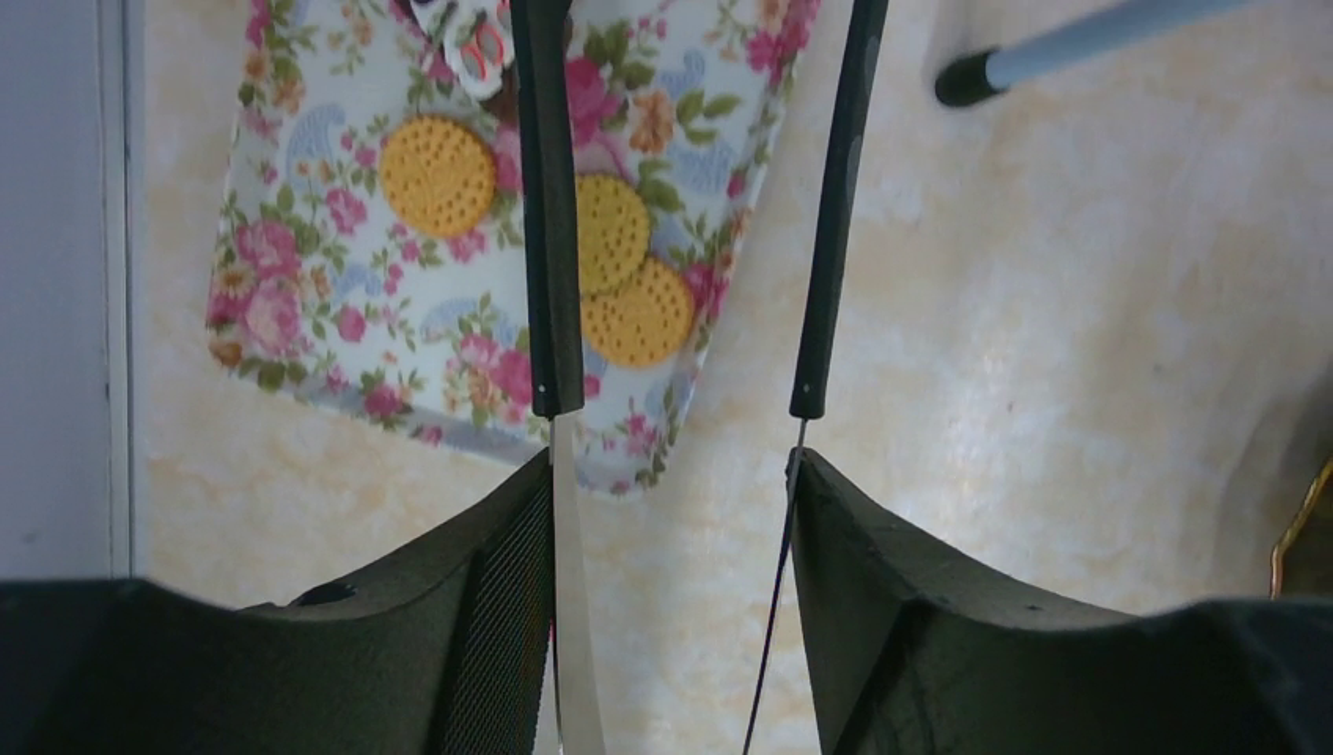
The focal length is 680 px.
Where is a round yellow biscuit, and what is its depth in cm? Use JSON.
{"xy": [437, 161], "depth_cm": 27.5}
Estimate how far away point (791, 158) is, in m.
0.282
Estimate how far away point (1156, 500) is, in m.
0.305
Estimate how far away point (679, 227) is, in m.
0.287
